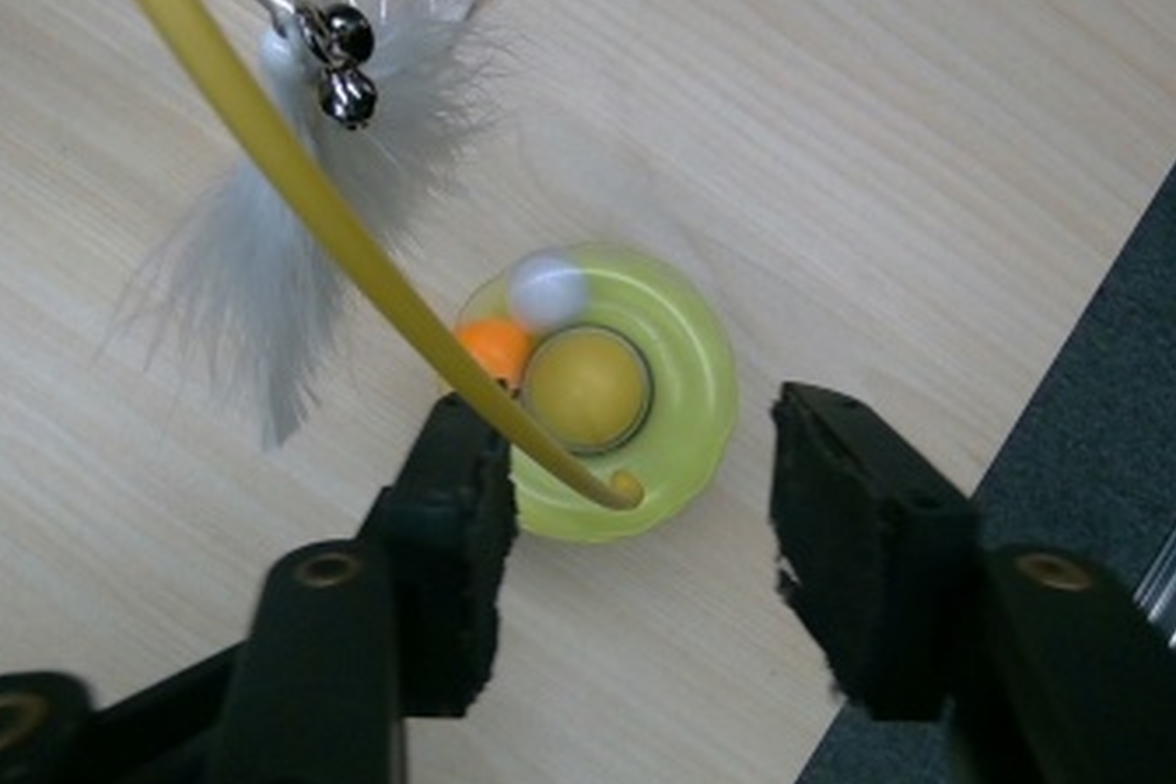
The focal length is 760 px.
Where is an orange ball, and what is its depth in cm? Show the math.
Location: (491, 337)
Opposite edges: (478, 324), (522, 368)
Span in pixels = sqrt((522 - 478)^2 + (368 - 324)^2) = 62 px
Actual span: about 1.8 cm
Depth = focal length * actual span / span in pixels = 760 * 1.8 / 62 = 22.1 cm
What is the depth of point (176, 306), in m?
0.260
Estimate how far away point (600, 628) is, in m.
0.265
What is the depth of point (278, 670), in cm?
5.8
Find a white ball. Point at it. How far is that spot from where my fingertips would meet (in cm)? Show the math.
Where the fingertips would meet: at (636, 453), depth: about 11.2 cm
White ball: at (544, 299), depth: about 21.6 cm
Forward = object depth - fingertip depth = 21.6 - 11.2 = 10.4 cm
Right of the fingertips: about -1.8 cm
Down from the fingertips: about -3.6 cm
Distance = sqrt(forward^2 + right^2 + down^2) = sqrt(10.4^2 + (-1.8)^2 + (-3.6)^2) = 11.2 cm
